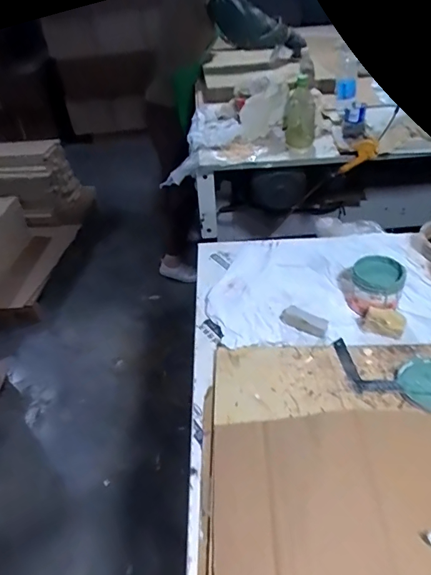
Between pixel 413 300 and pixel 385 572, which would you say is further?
pixel 413 300

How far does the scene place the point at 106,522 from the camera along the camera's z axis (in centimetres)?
131.2

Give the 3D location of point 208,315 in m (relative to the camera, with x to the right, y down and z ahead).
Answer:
(-0.012, 0.048, 0.725)

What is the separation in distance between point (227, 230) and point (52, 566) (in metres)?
1.294

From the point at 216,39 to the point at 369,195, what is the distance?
0.925 meters

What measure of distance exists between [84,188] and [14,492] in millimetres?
1817

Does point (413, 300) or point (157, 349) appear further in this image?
point (157, 349)

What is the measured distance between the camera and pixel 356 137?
4.028 feet

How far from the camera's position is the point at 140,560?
1219mm

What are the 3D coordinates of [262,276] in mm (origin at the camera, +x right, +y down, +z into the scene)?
(87, -20, 780)

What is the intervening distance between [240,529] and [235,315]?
0.338 m

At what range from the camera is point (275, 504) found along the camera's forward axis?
0.463 metres

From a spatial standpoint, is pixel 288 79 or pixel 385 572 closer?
pixel 385 572

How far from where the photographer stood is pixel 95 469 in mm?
1434

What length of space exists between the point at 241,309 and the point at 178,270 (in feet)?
4.761

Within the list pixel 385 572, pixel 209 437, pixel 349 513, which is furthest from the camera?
pixel 209 437

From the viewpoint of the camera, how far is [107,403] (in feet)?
5.281

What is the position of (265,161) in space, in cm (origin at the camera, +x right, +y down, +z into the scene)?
(13.9, -34.8, 117.4)

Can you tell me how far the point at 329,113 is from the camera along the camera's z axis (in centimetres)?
134.6

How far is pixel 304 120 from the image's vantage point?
119.4 cm

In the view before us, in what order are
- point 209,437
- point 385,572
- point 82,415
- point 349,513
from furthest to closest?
1. point 82,415
2. point 209,437
3. point 349,513
4. point 385,572

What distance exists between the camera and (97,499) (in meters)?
1.367

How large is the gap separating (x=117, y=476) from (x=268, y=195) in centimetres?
106.4
